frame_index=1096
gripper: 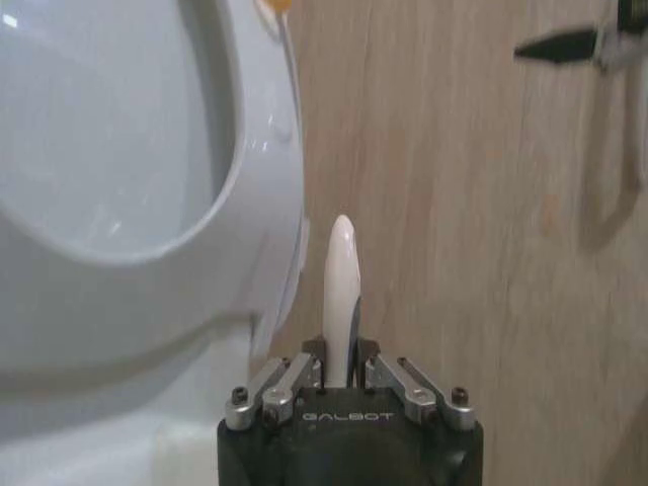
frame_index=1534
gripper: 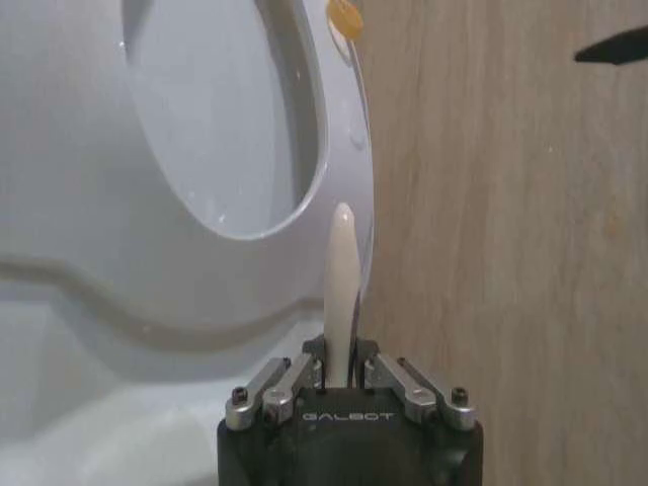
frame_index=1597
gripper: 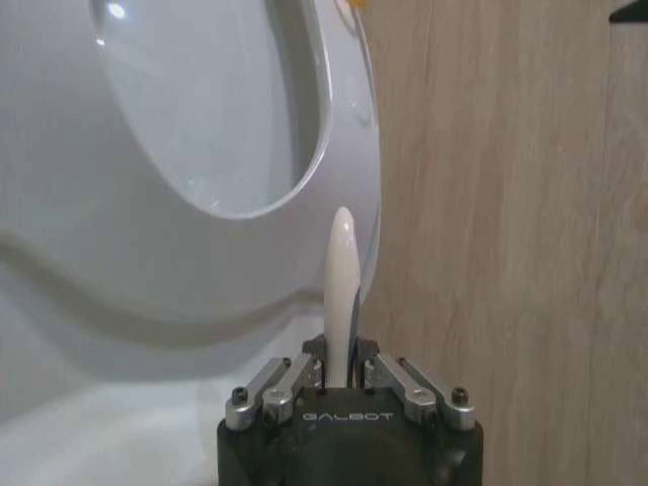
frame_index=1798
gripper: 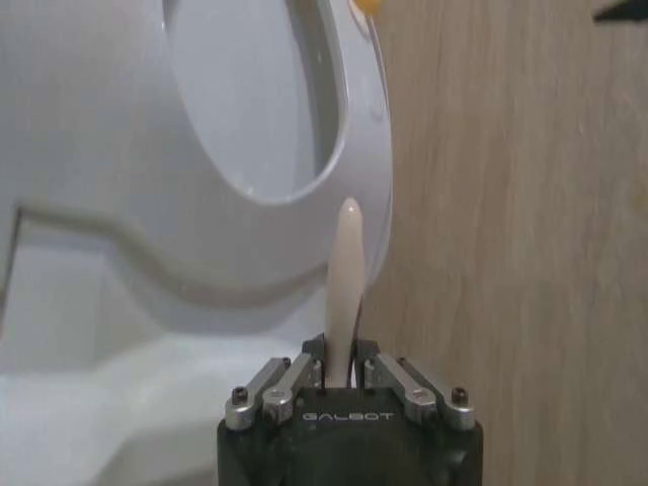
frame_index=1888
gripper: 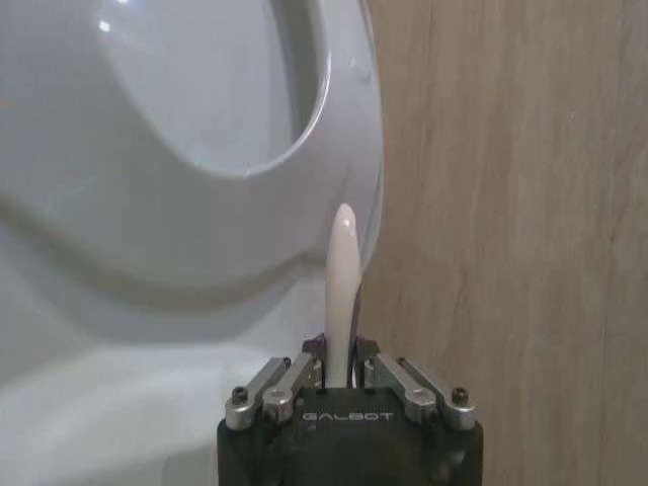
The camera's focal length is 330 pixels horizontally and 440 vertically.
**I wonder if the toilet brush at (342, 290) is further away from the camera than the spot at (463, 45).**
no

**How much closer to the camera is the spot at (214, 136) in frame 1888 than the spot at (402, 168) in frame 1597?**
16.5 inches

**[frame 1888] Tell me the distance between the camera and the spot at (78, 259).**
8.5 inches

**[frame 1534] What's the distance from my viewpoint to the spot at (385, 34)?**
33.5 inches

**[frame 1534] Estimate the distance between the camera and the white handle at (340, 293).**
7.8 inches

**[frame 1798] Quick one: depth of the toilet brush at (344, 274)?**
7.9 inches

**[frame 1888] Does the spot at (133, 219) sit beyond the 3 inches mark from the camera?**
yes

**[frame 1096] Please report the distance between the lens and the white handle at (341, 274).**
7.9 inches

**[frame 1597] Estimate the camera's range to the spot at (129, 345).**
9.7 inches

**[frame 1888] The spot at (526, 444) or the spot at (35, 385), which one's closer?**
the spot at (35, 385)

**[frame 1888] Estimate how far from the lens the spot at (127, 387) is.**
8.8 inches

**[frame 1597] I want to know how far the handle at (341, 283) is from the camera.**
7.8 inches

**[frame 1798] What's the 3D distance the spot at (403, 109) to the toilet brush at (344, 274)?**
27.6 inches

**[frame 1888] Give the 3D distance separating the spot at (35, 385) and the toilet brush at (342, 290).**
7.5 inches

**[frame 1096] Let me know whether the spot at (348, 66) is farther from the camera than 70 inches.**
no

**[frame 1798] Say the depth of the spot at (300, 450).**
4.2 inches

